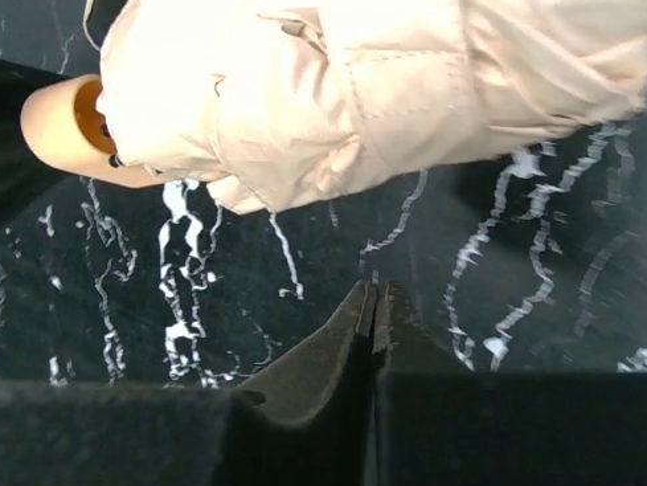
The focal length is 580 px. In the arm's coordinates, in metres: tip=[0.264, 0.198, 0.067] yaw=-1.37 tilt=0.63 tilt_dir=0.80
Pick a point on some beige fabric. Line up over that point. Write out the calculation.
Beige fabric: pixel (316, 72)
Where the gripper would land: (441, 221)
Offset right in the picture ~ -0.011 m
Offset up in the picture ~ 0.055 m
Picture right, in the arm's axes = (cos(yaw), sin(yaw)) = (cos(-1.37), sin(-1.37)) = (0.199, -0.980)
Picture up, in the arm's axes = (-sin(yaw), cos(yaw)) = (0.980, 0.199)
Move = offset right * picture right + offset up * picture up = -0.011 * (0.199, -0.980) + 0.055 * (0.980, 0.199) = (0.052, 0.022) m
New position = tip + move = (0.264, 0.198) + (0.052, 0.022) = (0.316, 0.220) m
Distance to move = sqrt(0.052**2 + 0.022**2) = 0.056 m
Lined up before moving (within 0.02 m)? 0.056 >= 0.02, so no
